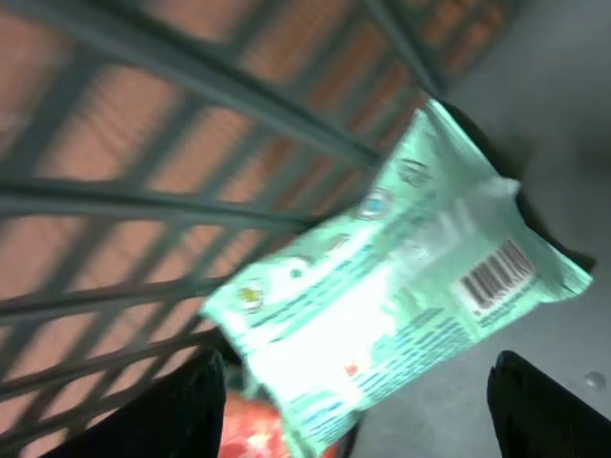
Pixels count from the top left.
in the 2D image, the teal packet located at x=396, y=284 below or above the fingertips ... Above
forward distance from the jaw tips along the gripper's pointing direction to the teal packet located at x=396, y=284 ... 0.047 meters
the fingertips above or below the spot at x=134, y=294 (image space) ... Below
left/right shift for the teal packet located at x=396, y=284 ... Right 0.015 meters
